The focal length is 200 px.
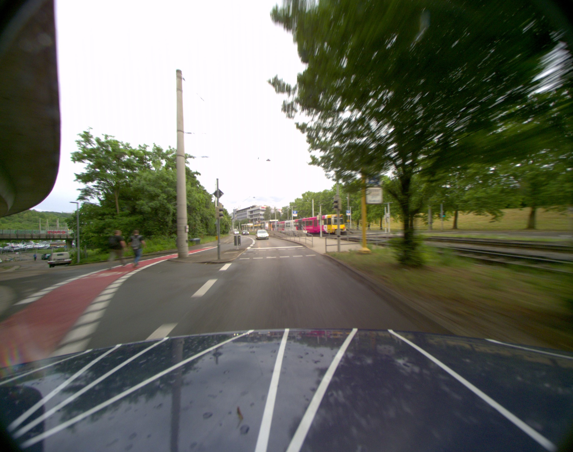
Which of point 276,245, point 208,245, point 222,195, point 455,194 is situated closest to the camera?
point 222,195

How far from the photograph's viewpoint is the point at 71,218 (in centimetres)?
6614

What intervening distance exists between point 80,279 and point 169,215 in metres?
13.6

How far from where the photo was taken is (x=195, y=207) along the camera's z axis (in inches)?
971

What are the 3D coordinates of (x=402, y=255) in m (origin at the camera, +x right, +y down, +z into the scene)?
(3.50, 0.84, 6.11)

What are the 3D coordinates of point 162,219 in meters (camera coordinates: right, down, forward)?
(-12.95, -0.88, 20.83)

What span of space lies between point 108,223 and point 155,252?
259 inches

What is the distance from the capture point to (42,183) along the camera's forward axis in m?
29.2

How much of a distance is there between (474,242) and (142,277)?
20.4 m

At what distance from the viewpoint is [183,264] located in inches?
418

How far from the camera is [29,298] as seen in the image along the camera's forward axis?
5683 millimetres

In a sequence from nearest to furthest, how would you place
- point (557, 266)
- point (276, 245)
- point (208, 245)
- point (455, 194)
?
point (557, 266) < point (276, 245) < point (208, 245) < point (455, 194)

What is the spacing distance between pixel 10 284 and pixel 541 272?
1910 centimetres

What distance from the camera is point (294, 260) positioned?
10033 millimetres

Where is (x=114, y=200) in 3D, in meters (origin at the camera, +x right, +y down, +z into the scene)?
(-21.96, -3.55, 25.53)

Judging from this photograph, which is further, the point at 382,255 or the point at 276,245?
the point at 276,245

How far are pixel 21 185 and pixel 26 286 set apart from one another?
3732cm

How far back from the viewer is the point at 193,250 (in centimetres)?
1937

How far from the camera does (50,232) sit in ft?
261

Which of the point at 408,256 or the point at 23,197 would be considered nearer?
the point at 408,256

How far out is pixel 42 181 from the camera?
2791 centimetres

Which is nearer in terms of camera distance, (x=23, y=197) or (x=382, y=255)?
(x=382, y=255)

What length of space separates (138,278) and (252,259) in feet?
16.3
